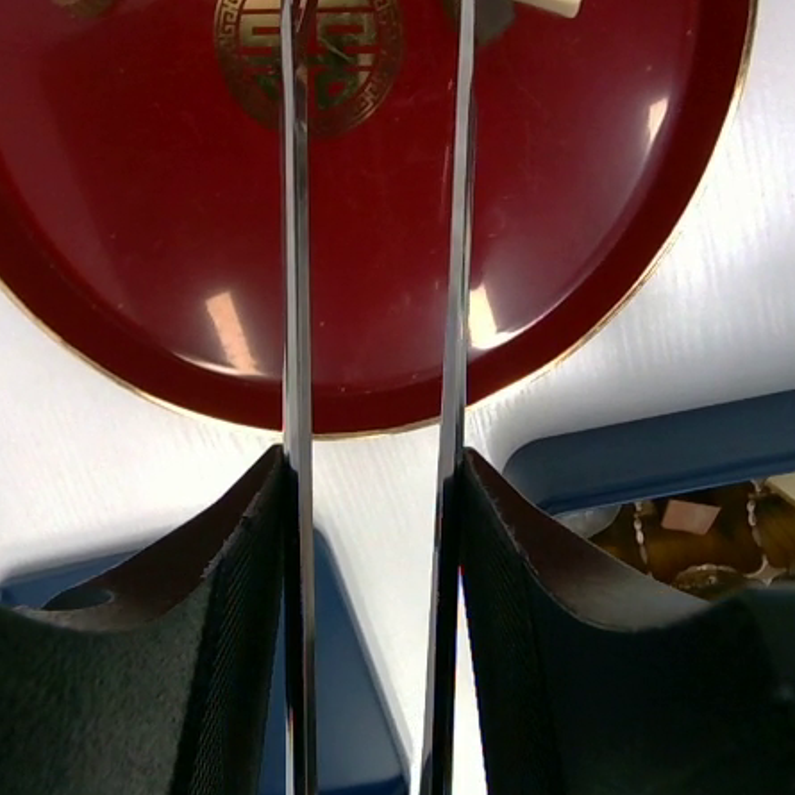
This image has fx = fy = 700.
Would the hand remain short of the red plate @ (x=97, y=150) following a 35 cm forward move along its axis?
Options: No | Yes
No
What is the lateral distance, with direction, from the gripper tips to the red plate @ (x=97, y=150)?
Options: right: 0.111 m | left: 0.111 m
left: 0.111 m
